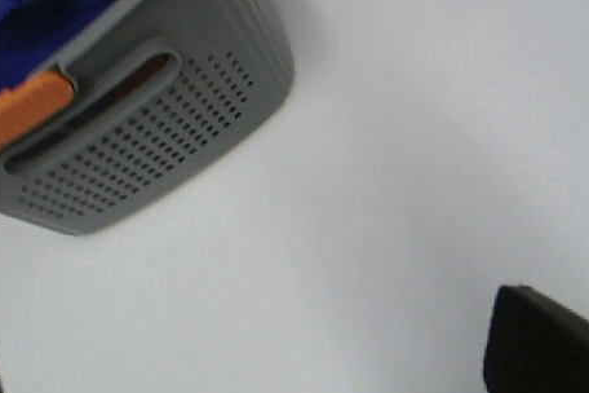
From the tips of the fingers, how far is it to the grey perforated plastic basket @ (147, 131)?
~0.296 meters
